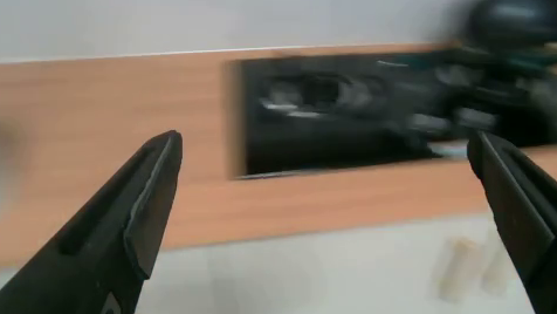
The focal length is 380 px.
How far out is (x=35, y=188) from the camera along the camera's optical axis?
0.526 metres

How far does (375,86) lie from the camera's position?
74.3 cm

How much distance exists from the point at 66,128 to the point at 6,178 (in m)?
0.122

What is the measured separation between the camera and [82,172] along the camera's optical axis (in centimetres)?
54.8

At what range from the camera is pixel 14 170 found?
0.553 metres

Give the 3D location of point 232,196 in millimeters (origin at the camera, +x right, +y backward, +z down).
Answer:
(-61, -516, 52)

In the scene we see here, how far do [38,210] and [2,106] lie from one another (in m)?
0.295

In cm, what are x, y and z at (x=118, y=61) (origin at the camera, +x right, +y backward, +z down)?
(-33.6, -82.0, -20.2)

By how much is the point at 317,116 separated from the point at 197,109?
21.0 cm

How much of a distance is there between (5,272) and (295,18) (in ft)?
2.589

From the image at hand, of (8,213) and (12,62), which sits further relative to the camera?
(12,62)

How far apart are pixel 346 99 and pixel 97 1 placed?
1.982 ft

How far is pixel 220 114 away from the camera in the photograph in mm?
666

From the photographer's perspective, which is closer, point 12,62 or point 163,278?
point 163,278

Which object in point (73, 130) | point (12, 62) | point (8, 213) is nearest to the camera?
point (8, 213)

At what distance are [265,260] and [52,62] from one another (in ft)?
2.093

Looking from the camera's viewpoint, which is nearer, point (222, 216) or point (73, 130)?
point (222, 216)

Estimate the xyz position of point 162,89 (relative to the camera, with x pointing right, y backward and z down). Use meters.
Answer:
(-0.218, -0.731, -0.127)

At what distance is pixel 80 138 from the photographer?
2.007 feet

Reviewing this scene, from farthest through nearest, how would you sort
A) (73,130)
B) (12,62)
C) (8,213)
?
(12,62)
(73,130)
(8,213)

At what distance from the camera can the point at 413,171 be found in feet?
1.837

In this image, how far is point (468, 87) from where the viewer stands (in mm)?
727

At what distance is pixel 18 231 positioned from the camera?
472mm
